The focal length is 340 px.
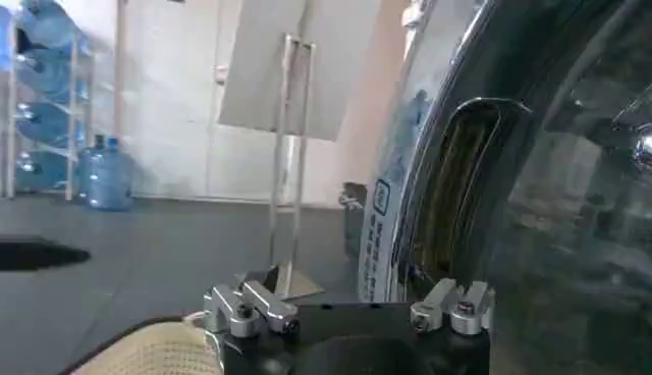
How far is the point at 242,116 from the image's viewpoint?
1.35 metres

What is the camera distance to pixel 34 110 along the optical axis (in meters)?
2.65

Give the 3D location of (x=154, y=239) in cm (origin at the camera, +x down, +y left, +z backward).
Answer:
(27.4, 105.7, -202.0)

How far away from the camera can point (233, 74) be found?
1.26 meters

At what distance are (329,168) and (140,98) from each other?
1761 mm

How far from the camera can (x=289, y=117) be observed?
146.0cm

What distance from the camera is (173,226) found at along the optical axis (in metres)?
2.31

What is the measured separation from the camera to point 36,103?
2644 mm

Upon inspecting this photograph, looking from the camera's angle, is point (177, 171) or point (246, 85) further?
point (177, 171)

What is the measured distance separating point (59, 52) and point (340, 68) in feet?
8.27

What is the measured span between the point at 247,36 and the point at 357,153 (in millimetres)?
2062

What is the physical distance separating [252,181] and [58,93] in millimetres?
1689

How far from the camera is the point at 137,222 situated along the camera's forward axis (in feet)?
7.63

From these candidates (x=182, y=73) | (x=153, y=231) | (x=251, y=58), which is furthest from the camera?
(x=182, y=73)

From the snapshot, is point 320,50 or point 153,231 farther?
point 153,231

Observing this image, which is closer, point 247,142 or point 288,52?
point 288,52

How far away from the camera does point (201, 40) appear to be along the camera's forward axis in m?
2.94

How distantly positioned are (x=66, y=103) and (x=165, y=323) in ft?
9.80

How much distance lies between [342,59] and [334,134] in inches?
13.45

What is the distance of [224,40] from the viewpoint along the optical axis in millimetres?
2990

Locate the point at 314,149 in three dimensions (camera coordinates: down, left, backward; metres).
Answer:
(-0.420, 0.146, -3.158)

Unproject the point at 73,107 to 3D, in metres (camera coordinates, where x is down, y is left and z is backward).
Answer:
(-0.712, 2.102, -2.739)

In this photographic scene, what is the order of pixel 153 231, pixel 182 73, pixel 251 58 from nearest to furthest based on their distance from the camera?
pixel 251 58 → pixel 153 231 → pixel 182 73
